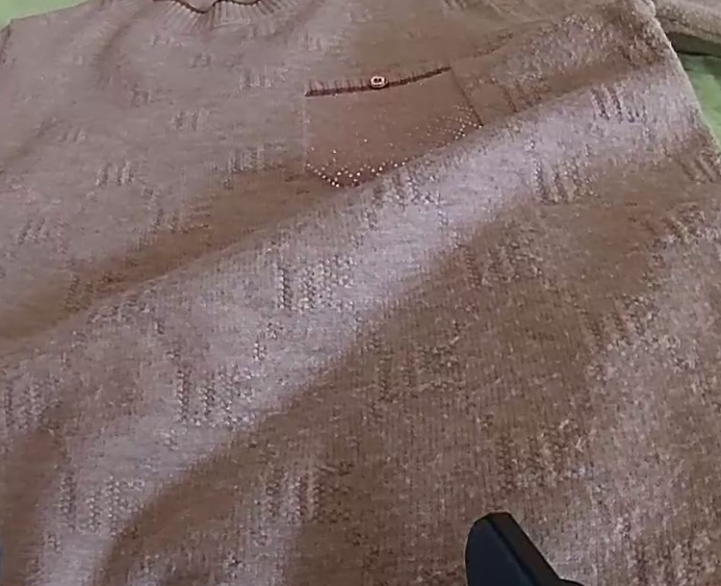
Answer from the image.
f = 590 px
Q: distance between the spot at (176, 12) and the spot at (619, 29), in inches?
11.1 in
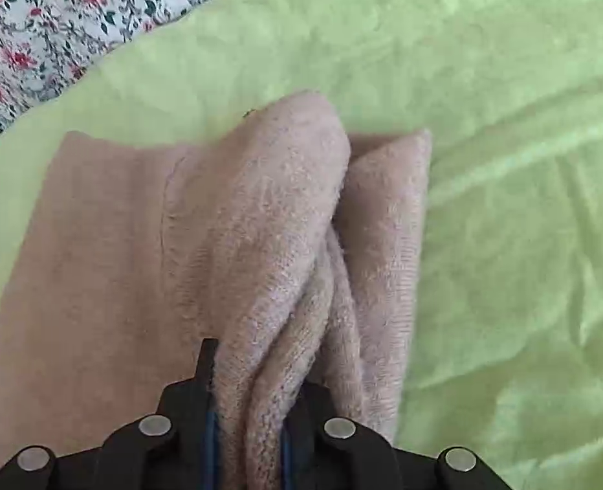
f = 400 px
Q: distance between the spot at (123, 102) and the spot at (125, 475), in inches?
13.2 in
